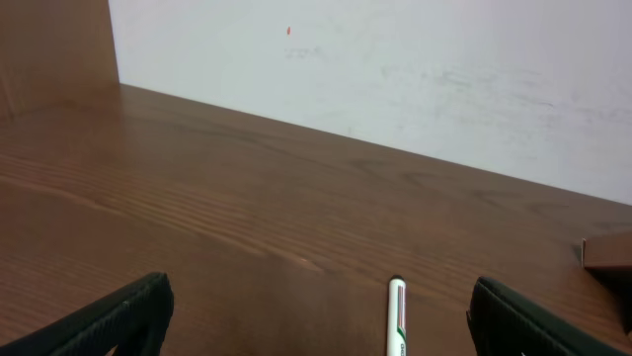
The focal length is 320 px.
For alignment with the marker at column 396, row 329, the direction of travel is right.
In the gripper's frame, the marker at column 396, row 329 sits relative to its pointing line, up or down, at 15.6 cm down.
Ignoring sideways offset, the marker at column 396, row 329 is ahead of the fingertips along the tool axis by 11.1 cm.
